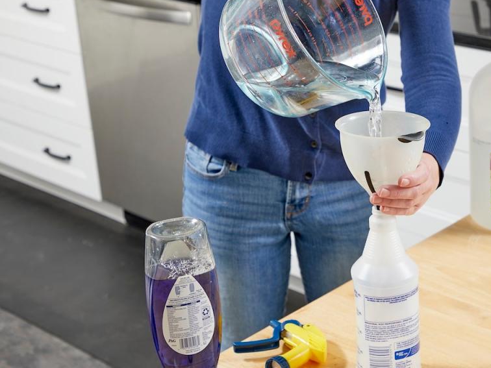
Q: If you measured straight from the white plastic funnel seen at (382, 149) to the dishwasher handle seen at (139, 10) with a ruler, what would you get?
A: ~7.4 ft
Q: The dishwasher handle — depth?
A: ~12.8 ft
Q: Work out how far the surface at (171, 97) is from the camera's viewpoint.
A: ~13.2 ft
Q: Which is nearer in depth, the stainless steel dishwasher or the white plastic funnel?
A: the white plastic funnel
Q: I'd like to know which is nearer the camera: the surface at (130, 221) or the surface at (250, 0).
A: the surface at (250, 0)
